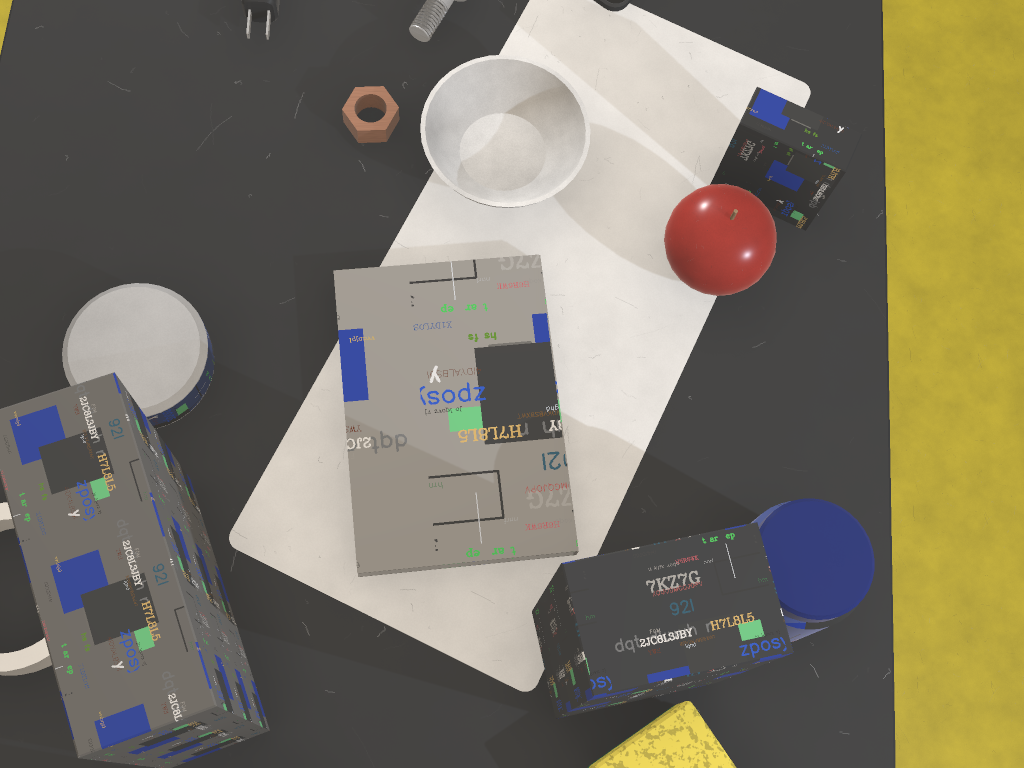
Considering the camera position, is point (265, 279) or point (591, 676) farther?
point (265, 279)

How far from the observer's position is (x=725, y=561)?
0.618m

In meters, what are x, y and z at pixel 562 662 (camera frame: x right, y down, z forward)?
(0.026, 0.145, 0.676)

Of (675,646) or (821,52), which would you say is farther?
(821,52)

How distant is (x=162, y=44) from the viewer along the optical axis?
870mm

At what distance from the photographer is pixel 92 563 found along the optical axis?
0.559m

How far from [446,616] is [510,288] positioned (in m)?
0.208

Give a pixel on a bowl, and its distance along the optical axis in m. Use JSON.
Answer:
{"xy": [505, 131], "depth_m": 0.864}

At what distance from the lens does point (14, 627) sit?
74.9 centimetres

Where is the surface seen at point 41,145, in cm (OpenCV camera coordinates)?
(-30.5, -15.5, 84.2)

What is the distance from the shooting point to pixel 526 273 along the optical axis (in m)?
0.823

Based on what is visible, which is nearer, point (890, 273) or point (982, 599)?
point (982, 599)

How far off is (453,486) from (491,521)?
3.1cm

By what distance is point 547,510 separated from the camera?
0.777 metres

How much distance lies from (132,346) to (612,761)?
366 mm

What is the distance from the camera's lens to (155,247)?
0.826 m

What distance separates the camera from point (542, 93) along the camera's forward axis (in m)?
0.858

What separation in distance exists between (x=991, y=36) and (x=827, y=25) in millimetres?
1185
